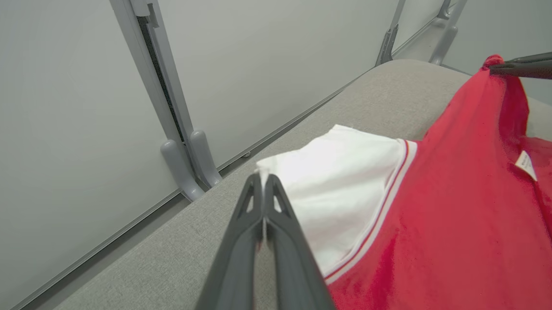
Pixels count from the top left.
Estimate the distance between the camera and the point at column 351, row 121. Answer in inches. A rough figure will do. Use a full sentence.
From the viewpoint of this photo, the point at column 351, row 121 is 16 inches away.
Between the point at column 78, row 160 and the point at column 109, row 36, which is at greater depth? Use a full sentence.
For the point at column 78, row 160 versus the point at column 109, row 36, the deeper object is the point at column 78, row 160.
How far away from the viewer does the point at column 115, row 90 sit? Answer in inches. A rough figure will do. Use a full sentence.
The z-distance from the camera to the point at column 115, row 90 is 15 inches.
I need the actual distance from the point at column 115, row 90 to the point at column 321, row 125, not the on-screen one. Answer in inches. A rough figure will do. Use a full sentence.
The segment joining the point at column 115, row 90 and the point at column 321, row 125 has a length of 13 inches.
What depth would a depth sensor at the camera report for the point at column 321, row 125? Answer in inches. A rough figure will do. Use a full sentence.
Measured from the camera, the point at column 321, row 125 is 15 inches away.
